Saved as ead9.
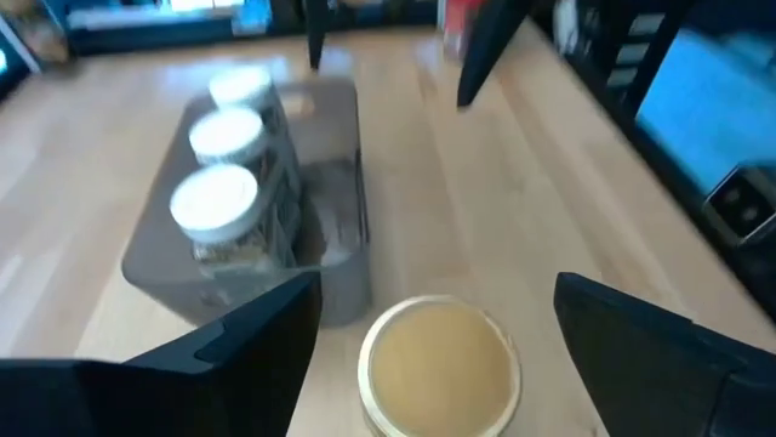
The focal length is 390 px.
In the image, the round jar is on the left.
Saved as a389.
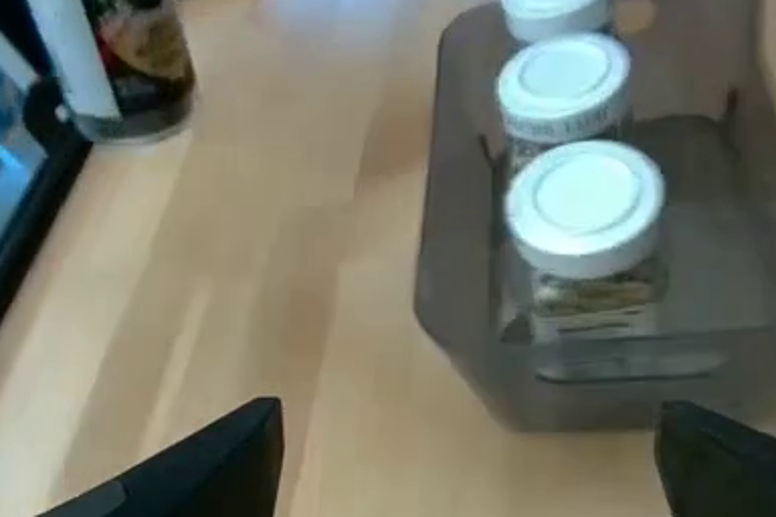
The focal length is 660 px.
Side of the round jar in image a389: right.
